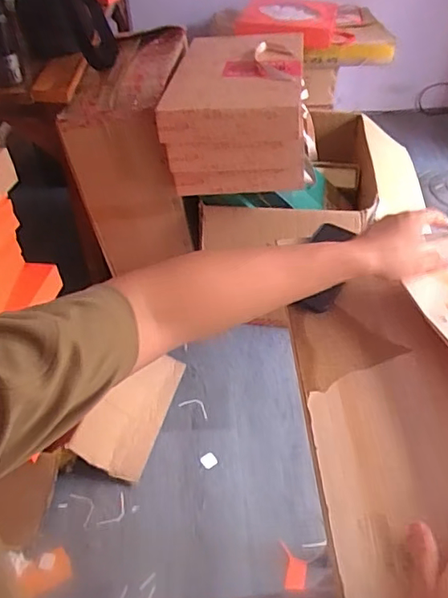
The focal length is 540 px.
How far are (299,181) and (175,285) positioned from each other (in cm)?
86.2

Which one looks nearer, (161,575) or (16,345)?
(16,345)

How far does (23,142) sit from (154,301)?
6.223ft

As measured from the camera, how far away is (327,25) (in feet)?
6.682

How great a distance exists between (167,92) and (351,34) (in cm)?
137.2

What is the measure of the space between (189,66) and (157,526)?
3.738ft

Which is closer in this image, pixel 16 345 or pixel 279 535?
pixel 16 345

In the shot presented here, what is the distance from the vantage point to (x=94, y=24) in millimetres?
1462

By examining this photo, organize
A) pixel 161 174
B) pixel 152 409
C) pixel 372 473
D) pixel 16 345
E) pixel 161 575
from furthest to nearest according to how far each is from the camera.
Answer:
pixel 152 409 > pixel 161 174 > pixel 161 575 > pixel 372 473 > pixel 16 345

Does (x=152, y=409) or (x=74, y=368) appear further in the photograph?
(x=152, y=409)

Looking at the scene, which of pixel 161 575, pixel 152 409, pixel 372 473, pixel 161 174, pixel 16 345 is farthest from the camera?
pixel 152 409

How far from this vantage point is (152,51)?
4.748 feet

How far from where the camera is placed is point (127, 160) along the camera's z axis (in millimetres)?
1311

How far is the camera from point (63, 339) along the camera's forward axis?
16.00 inches

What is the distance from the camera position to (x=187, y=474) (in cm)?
136.9

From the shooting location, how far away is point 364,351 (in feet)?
2.117

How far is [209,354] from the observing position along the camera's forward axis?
1.633 metres

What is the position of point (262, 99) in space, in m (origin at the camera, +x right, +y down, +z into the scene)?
(0.083, -0.435, 1.151)

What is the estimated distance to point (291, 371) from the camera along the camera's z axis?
1.574 metres

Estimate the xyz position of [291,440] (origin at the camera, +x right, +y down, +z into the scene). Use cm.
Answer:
(17.6, 36.4, 142.0)

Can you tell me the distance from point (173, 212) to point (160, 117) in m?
0.289

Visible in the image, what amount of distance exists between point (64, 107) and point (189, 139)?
0.968 feet

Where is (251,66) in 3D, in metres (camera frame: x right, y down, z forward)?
(0.071, -0.595, 1.343)
